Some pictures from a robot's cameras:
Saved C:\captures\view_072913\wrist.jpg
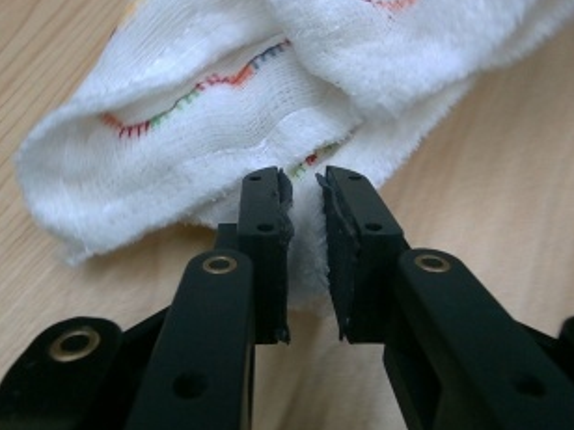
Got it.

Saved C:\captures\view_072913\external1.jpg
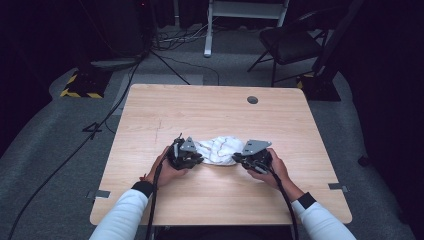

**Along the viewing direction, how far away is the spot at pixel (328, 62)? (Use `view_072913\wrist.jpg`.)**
0.102 m.

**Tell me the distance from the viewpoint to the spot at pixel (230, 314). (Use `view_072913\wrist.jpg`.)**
0.061 m.

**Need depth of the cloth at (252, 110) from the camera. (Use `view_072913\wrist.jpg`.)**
0.102 m.

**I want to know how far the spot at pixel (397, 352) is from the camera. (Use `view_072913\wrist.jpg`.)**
0.074 m.

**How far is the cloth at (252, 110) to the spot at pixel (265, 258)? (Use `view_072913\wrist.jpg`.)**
0.043 m.

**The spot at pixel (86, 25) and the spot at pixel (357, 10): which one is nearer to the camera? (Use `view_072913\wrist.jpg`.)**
The spot at pixel (357, 10).

